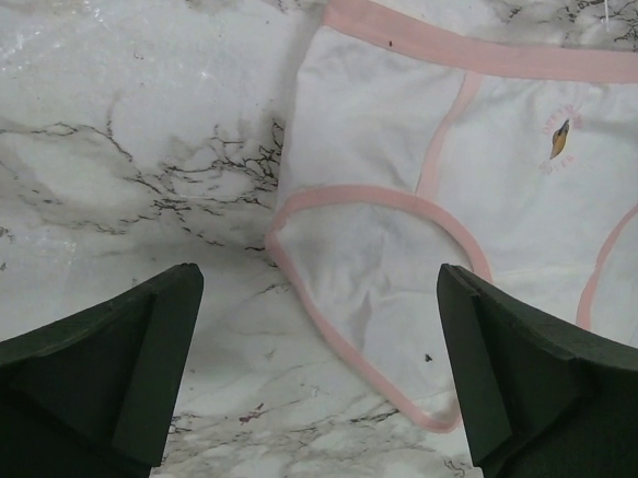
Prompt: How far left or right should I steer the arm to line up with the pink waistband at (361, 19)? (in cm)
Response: Right 2 cm

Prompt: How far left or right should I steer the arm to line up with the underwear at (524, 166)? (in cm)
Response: Right 11 cm

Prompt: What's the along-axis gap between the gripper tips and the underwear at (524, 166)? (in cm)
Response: 9 cm

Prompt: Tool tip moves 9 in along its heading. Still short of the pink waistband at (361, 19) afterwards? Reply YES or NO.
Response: NO

